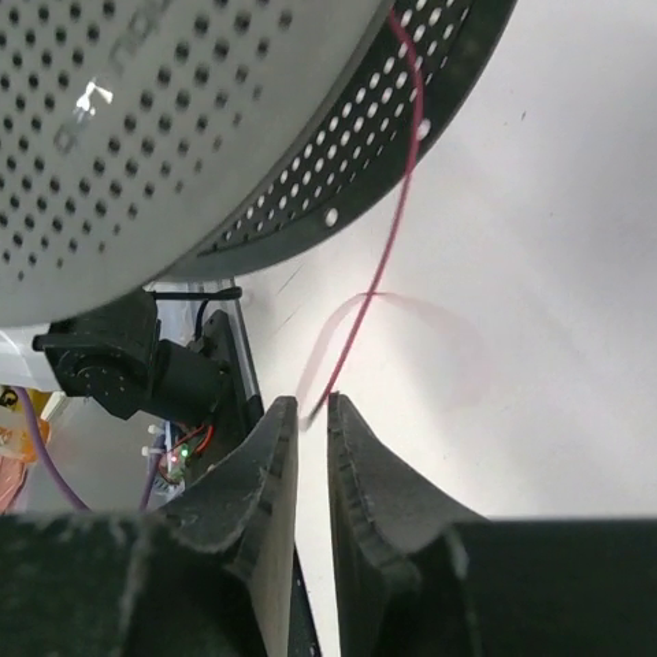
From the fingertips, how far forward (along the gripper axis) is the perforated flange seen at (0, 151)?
0.5 cm.
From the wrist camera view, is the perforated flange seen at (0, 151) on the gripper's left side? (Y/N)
Y.
